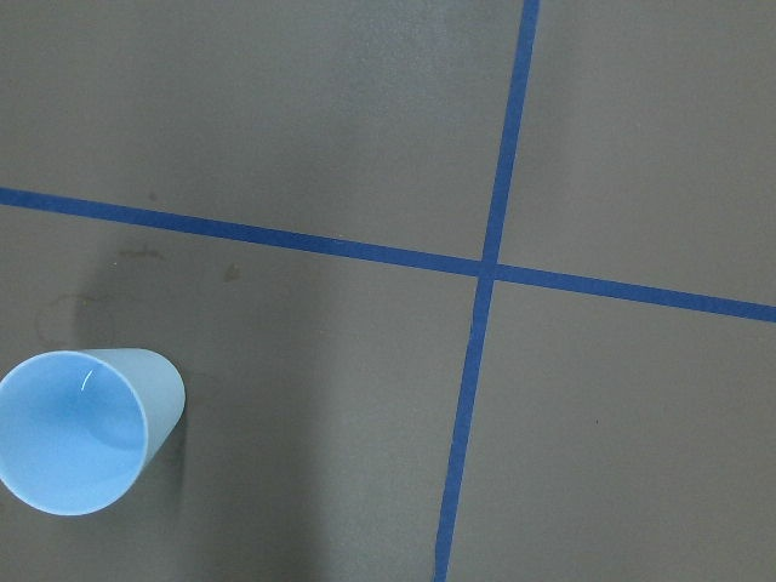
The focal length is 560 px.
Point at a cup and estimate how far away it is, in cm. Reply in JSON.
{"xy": [87, 415], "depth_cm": 32.9}
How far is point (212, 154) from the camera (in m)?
0.34
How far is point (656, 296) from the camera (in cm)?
34.7
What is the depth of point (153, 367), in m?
0.31
